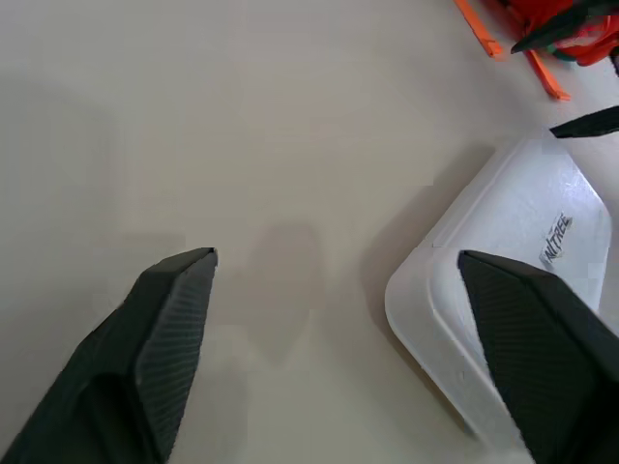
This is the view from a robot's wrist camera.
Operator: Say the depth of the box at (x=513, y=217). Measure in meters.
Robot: ~0.180m
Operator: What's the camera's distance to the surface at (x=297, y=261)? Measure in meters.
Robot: ~0.148m
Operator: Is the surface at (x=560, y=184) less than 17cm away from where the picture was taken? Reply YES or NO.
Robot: NO
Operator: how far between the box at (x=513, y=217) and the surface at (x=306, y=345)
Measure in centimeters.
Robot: ~11.7cm
